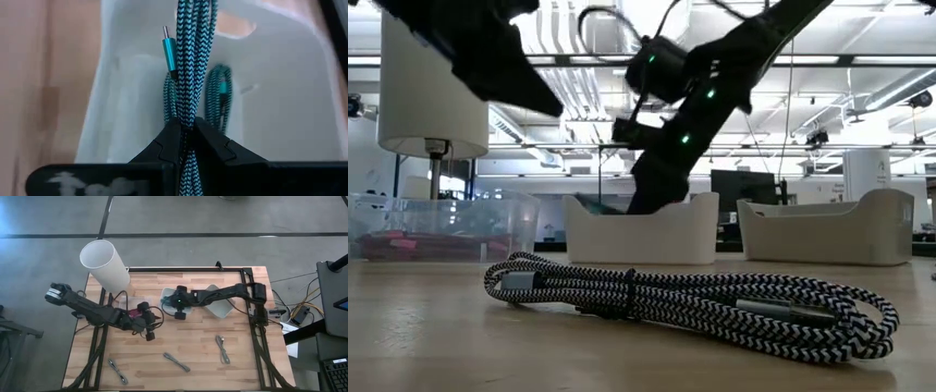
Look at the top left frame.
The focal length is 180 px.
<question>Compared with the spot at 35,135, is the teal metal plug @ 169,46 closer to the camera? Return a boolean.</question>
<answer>true</answer>
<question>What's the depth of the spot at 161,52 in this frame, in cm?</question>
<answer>The camera is separated from the spot at 161,52 by 17.0 cm.</answer>
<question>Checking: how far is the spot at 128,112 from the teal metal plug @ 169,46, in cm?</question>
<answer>A straight line from the spot at 128,112 to the teal metal plug @ 169,46 would be 7.1 cm long.</answer>
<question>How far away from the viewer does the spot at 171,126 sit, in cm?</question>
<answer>The range from the camera to the spot at 171,126 is 9.1 cm.</answer>
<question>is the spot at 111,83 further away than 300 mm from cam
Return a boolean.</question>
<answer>false</answer>
